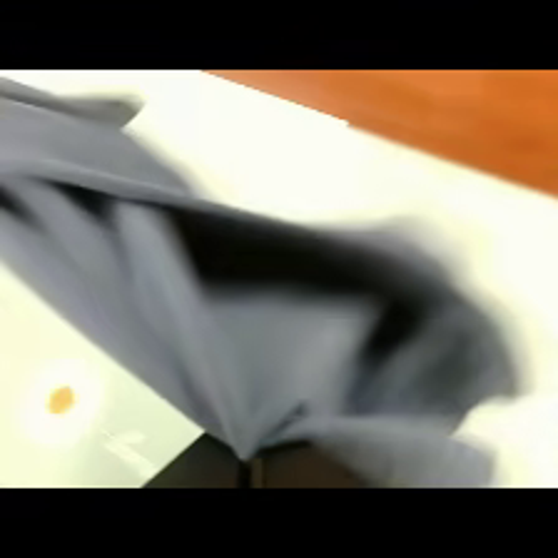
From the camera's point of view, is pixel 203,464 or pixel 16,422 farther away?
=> pixel 16,422
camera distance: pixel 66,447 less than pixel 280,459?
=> no
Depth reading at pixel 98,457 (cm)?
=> 68.2 cm
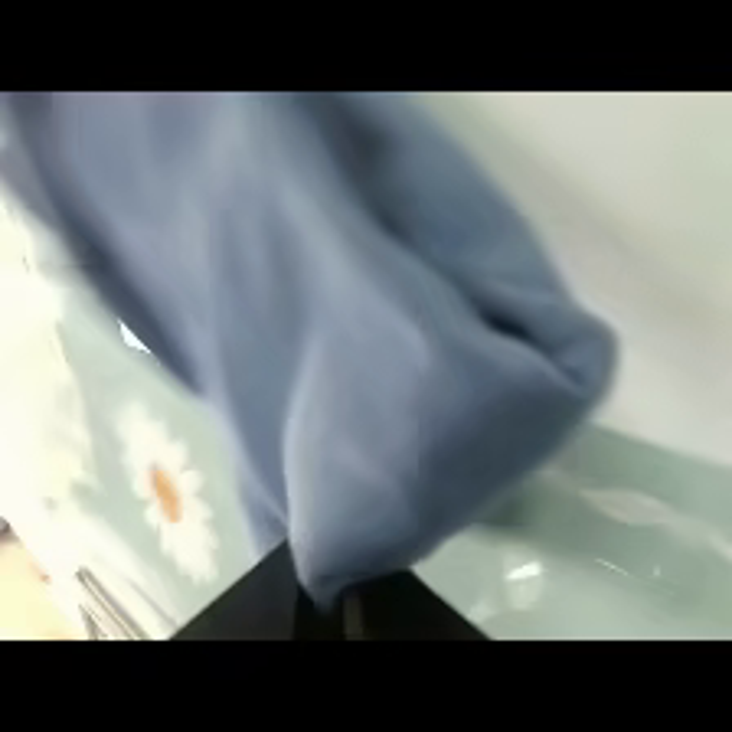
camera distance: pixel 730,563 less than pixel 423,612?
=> no
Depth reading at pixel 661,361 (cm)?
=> 16.3 cm
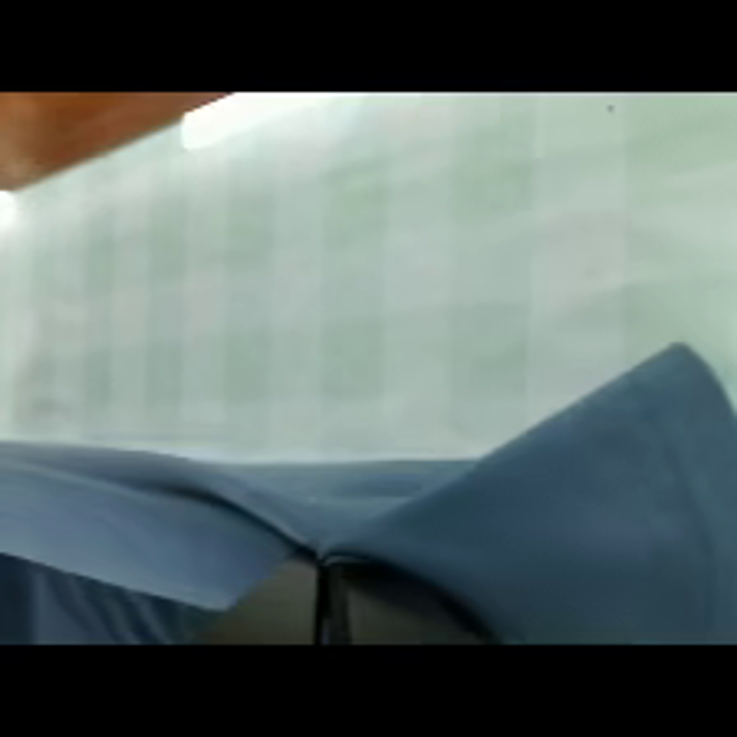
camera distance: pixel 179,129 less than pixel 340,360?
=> no
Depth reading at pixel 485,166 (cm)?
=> 34.4 cm
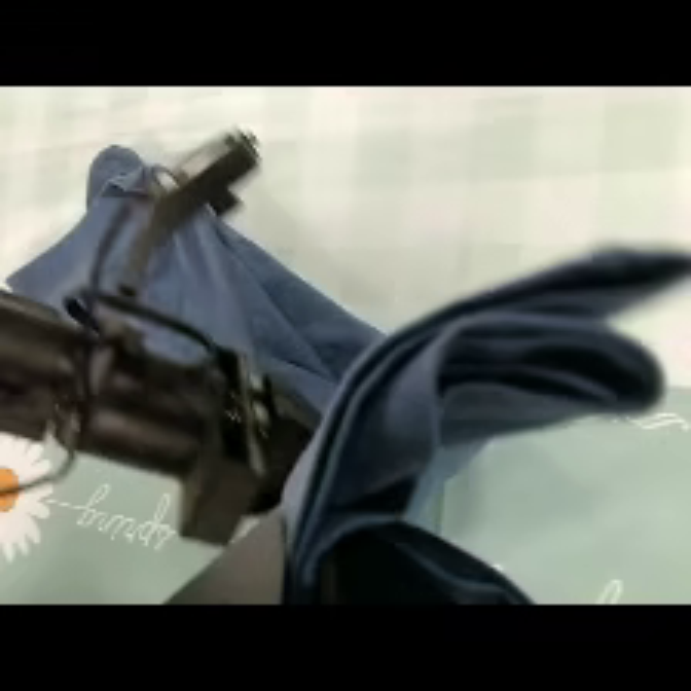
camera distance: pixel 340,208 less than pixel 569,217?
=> no
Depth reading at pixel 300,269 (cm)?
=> 50.6 cm
